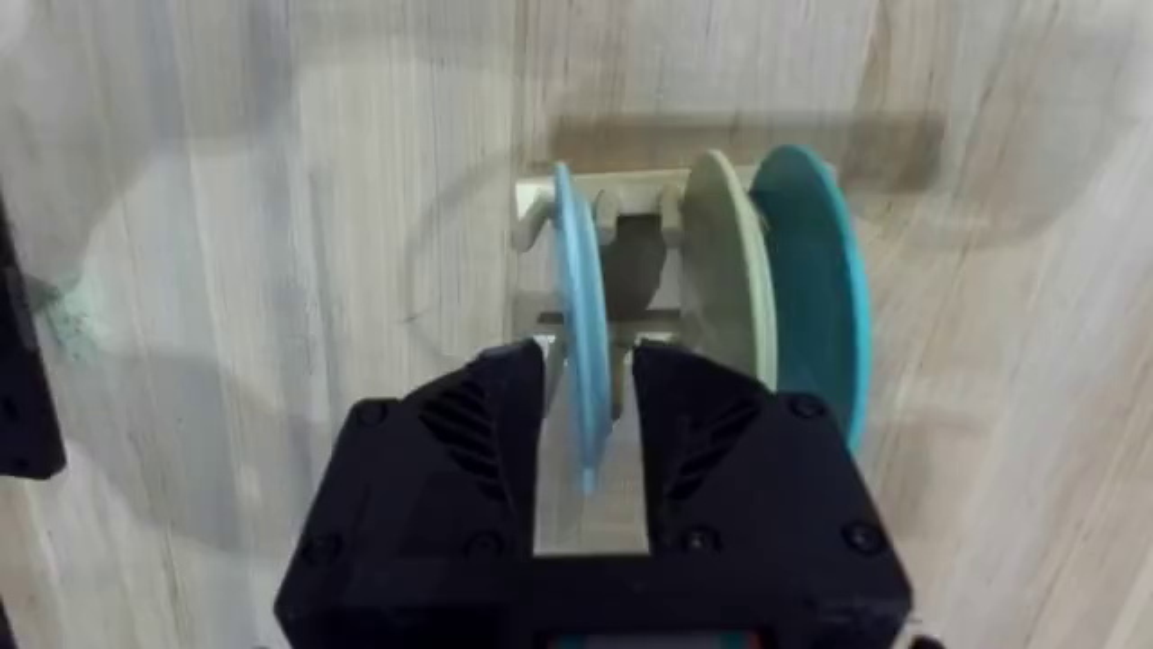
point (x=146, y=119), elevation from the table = 0 millimeters
